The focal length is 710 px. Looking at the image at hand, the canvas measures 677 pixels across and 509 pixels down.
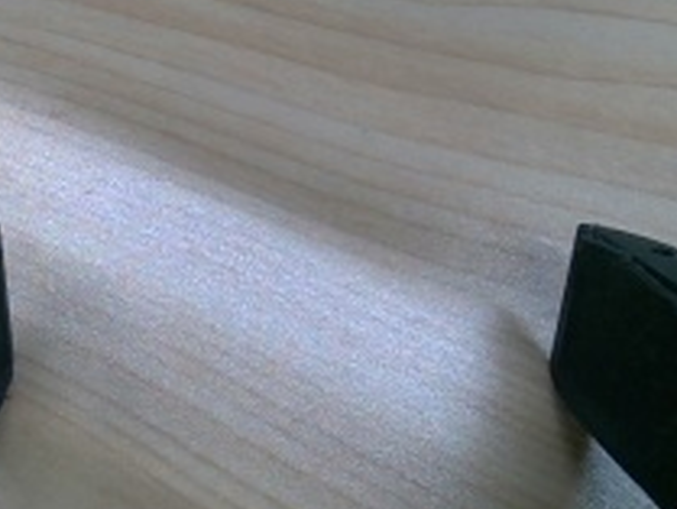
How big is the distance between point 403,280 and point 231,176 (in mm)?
33

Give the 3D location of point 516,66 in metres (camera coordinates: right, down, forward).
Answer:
(0.032, -0.035, 0.135)

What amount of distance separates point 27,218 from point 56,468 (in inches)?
1.58

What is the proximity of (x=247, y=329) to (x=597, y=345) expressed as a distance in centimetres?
4.7

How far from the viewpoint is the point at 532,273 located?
11.7cm

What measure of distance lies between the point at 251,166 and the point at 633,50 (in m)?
0.077

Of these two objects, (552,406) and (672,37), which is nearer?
(552,406)

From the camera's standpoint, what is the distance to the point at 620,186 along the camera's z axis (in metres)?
0.127

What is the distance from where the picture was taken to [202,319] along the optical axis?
0.105 metres

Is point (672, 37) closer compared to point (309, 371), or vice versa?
point (309, 371)

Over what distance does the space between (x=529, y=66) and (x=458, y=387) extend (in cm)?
6.4

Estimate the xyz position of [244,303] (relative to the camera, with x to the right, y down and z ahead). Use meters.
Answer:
(-0.015, 0.007, 0.107)

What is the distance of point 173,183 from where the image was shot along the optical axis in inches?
4.49

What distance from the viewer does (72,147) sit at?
4.50 inches

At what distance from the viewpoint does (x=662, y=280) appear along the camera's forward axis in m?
0.081

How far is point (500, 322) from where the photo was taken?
11.2cm

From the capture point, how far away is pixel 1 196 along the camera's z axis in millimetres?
108

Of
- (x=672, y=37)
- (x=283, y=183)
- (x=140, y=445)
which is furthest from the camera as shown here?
(x=672, y=37)

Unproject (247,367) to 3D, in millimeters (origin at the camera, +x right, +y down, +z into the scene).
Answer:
(-13, 17, 103)

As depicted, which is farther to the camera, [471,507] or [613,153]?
[613,153]

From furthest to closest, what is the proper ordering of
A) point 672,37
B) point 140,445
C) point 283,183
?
point 672,37 → point 283,183 → point 140,445

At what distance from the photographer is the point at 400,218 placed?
11.8 centimetres
